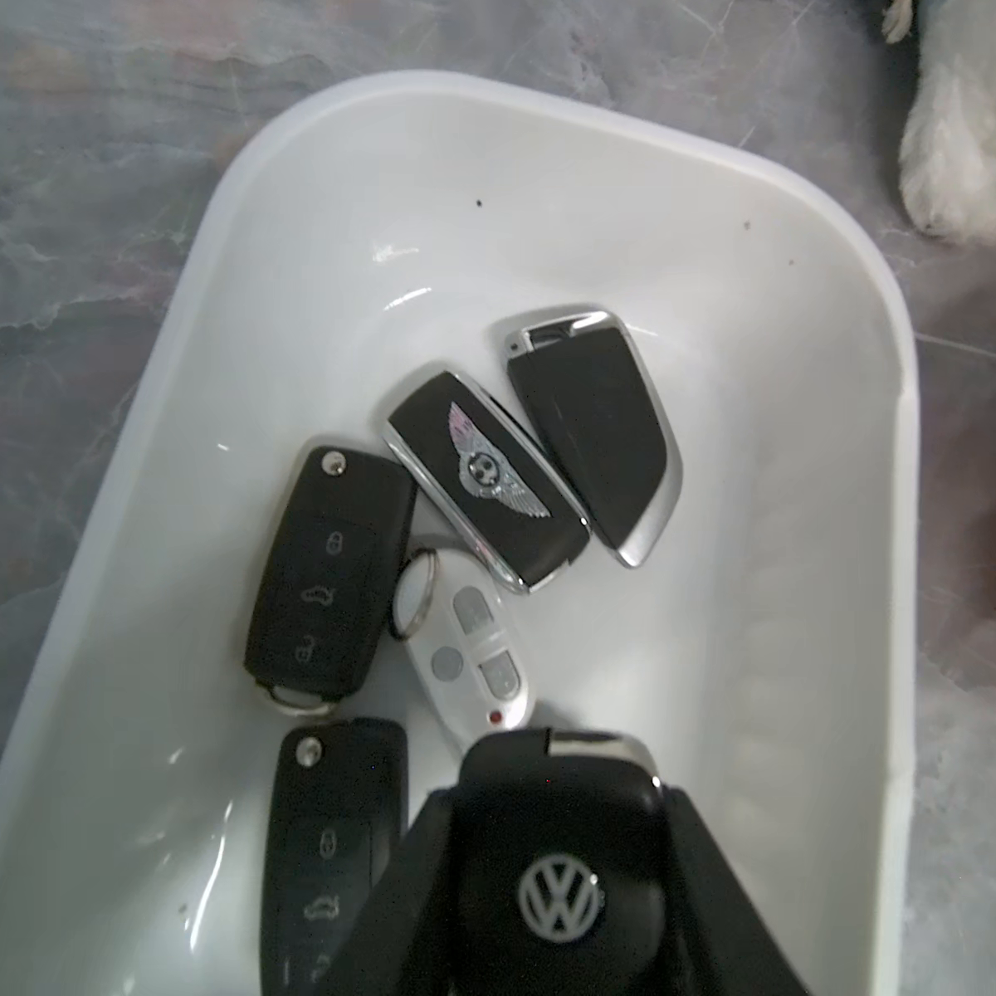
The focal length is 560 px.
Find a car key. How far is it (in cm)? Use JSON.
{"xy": [563, 871], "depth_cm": 7.6}
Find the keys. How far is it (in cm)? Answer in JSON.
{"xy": [485, 465], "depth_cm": 16.2}
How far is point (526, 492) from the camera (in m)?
0.16
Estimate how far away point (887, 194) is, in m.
0.23
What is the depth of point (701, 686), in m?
0.18
